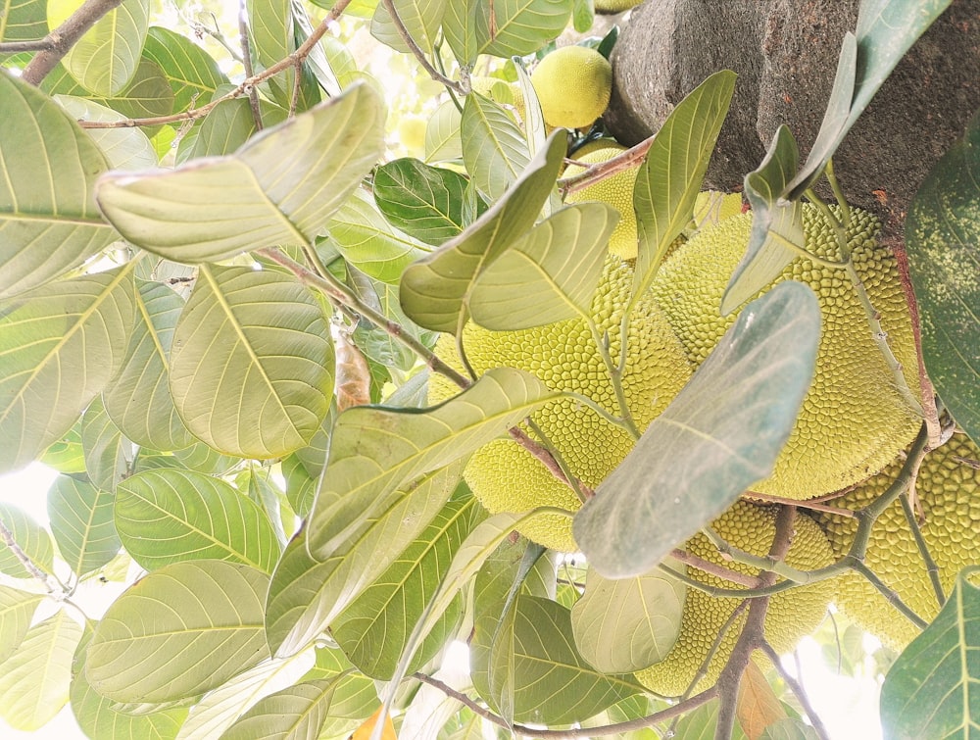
Relative to the camera, is the leaf at x=708, y=437 farther off than the jackfruit at x=844, y=360? True or false?
Answer: False.
distance from the jackfruit at x=844, y=360 to the leaf at x=708, y=437 (m)? Reply in plain English.
Answer: Between the jackfruit at x=844, y=360 and the leaf at x=708, y=437, the distance is 0.377 m.
Pixel x=107, y=38 or pixel x=661, y=200: which one is farther away from the camera? Reply in plain English.
Answer: Ranking pixel x=107, y=38 and pixel x=661, y=200 by depth, the farther comes out as pixel x=107, y=38.
How far is pixel x=661, y=200 located from pixel x=292, y=353 (m)? Reply in plain English.
Answer: Pixel x=661, y=200 and pixel x=292, y=353 are 0.316 m apart.
